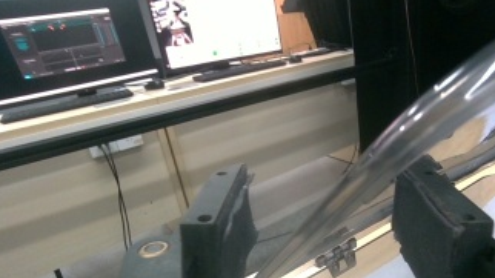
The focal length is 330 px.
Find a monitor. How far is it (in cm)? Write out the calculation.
Pixel: (212, 20)
Endpoints: (155, 31), (276, 13)
Span in pixels = √((276 − 155)² + (31 − 13)²) = 122 px
True span ≈ 58.3 cm
Depth = focal length × true span ÷ span in pixels = 330 × 58.3 ÷ 122 = 157.7 cm
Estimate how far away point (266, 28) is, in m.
1.654
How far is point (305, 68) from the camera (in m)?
1.493
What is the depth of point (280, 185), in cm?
204.6
